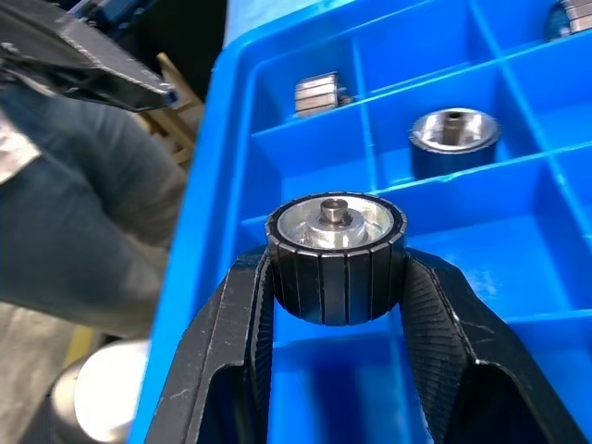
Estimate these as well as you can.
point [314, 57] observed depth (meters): 0.182
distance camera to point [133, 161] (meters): 0.568
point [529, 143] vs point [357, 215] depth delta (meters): 0.032
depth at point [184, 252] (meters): 0.122
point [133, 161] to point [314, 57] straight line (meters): 0.463
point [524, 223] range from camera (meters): 0.131
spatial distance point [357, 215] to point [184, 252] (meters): 0.061
